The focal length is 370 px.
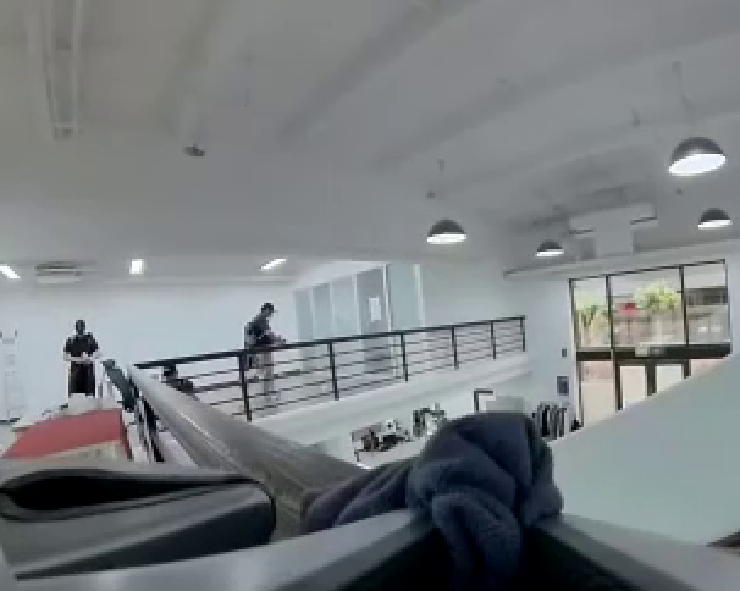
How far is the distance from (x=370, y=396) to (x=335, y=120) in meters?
3.616

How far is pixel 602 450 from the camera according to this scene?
1.326 metres

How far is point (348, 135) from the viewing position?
15.067 ft

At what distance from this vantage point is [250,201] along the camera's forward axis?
4808 millimetres

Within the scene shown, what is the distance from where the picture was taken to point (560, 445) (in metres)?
1.509

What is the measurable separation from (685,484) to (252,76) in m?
4.530

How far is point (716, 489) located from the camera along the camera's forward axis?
0.881 m

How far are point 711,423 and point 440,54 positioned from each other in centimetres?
362.3

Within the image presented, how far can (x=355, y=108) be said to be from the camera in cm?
407.5

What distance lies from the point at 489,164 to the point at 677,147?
9.672 feet

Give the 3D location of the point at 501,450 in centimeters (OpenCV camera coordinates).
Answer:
(3.6, 4.4, 9.4)

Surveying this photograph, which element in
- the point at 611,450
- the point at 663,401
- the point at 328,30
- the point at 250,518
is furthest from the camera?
the point at 328,30

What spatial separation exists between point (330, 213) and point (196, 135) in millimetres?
1998

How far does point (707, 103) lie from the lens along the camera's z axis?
9.116ft

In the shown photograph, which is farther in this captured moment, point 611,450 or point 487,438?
point 611,450

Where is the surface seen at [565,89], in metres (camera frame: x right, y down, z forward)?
(1.872, -2.233, 3.238)

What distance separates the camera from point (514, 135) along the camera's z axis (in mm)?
4246

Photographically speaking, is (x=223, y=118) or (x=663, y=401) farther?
(x=223, y=118)

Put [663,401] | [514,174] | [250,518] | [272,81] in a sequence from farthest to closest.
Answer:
1. [514,174]
2. [272,81]
3. [663,401]
4. [250,518]

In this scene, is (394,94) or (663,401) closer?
(663,401)

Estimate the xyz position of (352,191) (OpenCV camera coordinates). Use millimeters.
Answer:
(-283, -1513, 5524)

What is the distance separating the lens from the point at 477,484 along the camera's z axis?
0.091 metres

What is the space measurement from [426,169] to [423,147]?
619 mm
